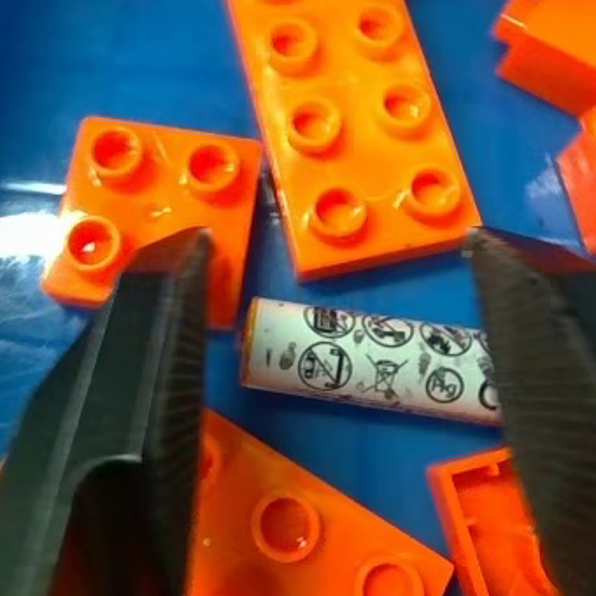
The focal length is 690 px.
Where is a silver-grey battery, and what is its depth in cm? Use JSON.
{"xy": [314, 351], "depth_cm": 10.9}
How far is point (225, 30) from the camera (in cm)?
13.7
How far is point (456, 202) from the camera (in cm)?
11.6
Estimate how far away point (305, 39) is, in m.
0.123
